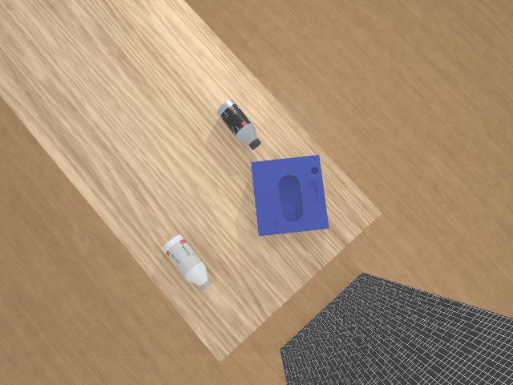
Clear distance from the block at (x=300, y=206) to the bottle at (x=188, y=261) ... 6 in
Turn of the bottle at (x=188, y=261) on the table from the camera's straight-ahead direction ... 39°
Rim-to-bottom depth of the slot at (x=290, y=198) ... 1 in
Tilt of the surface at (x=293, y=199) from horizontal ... 0°
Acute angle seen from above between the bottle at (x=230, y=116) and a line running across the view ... 52°
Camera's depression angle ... 82°
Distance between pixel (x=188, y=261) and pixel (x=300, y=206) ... 12 in
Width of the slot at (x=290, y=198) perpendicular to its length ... 2 in
